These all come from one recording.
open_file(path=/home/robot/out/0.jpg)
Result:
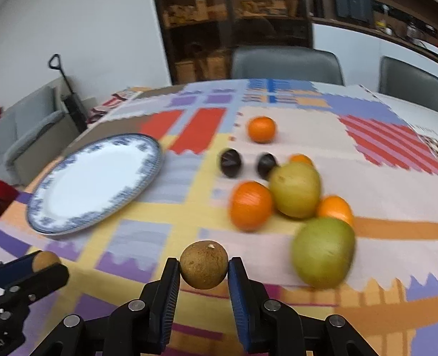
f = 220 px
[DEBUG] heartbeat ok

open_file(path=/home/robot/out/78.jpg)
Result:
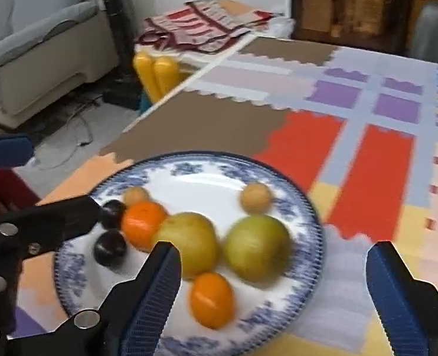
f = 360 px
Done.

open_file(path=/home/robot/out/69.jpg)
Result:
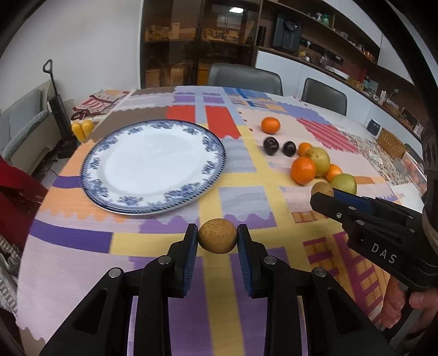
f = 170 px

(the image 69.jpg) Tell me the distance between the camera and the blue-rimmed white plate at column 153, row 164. 22.1cm.
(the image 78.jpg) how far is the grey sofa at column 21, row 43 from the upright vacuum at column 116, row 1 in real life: 53.6cm.
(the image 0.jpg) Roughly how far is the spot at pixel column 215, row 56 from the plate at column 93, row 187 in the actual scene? 124.5cm.
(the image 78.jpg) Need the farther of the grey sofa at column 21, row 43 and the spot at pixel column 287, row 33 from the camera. The grey sofa at column 21, row 43.
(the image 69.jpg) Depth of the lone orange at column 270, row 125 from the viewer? 31.4cm.
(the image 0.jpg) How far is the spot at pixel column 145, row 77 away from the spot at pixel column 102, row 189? 160.2cm.
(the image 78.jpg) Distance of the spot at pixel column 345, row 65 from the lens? 53.5cm.
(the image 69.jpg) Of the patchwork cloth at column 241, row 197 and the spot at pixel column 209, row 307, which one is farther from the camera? The patchwork cloth at column 241, row 197.
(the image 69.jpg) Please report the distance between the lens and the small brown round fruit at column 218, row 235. 10.5cm.
